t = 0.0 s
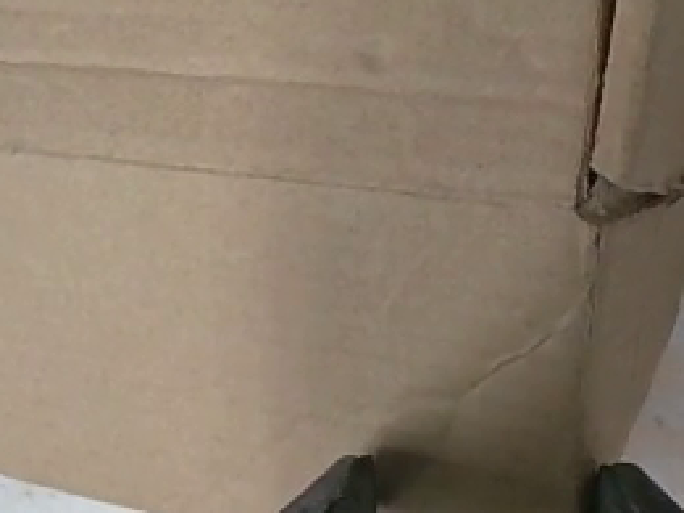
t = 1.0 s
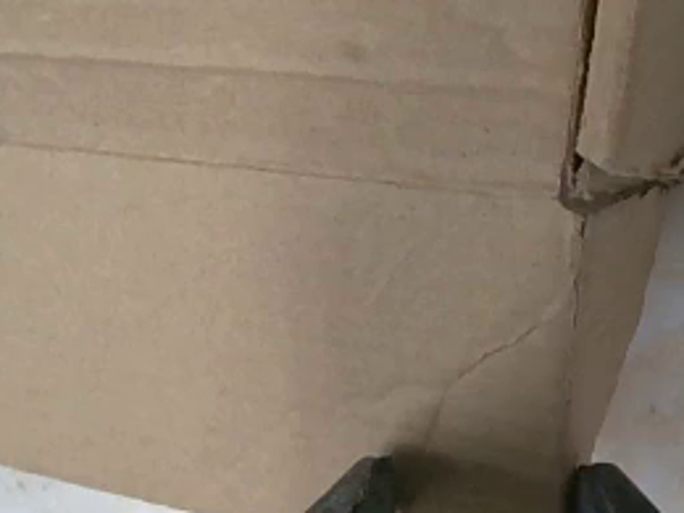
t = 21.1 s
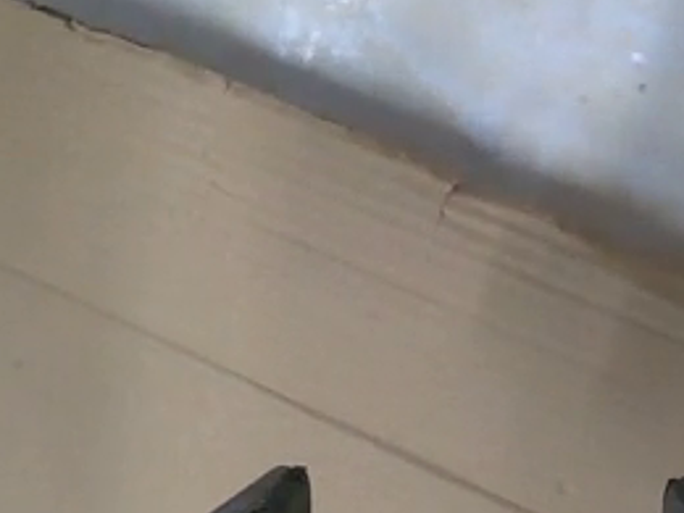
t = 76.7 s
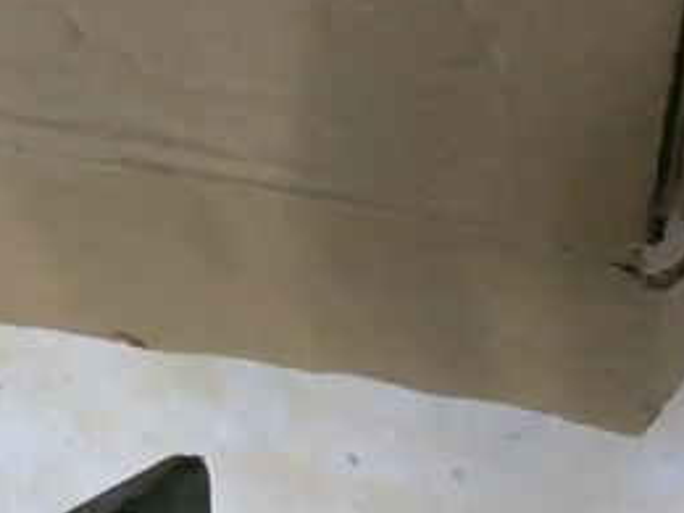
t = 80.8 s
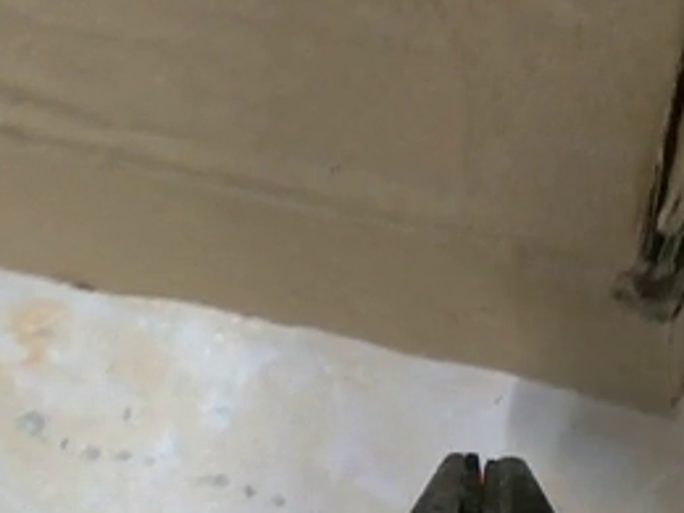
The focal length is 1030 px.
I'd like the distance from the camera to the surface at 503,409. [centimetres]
16.4

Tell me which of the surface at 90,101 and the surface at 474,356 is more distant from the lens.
surface at 474,356

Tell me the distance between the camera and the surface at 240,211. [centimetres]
13.6

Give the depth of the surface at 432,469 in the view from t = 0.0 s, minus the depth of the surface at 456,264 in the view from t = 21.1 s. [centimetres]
-4.5

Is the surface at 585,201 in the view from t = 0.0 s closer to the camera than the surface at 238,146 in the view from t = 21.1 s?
Yes.

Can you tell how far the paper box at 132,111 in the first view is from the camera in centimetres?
15.7

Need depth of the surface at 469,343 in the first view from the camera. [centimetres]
13.6

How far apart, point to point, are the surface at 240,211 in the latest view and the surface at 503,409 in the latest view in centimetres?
5.6

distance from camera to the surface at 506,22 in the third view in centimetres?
19.1

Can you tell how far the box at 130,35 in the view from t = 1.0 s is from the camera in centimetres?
15.4

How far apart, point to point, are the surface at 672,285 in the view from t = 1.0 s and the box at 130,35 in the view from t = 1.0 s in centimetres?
9.7

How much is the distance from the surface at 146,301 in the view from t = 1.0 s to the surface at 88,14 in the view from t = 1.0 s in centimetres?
4.2

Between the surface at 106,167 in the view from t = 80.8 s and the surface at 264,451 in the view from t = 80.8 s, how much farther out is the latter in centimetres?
4.2

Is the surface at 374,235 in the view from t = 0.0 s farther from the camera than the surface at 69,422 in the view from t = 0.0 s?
No.

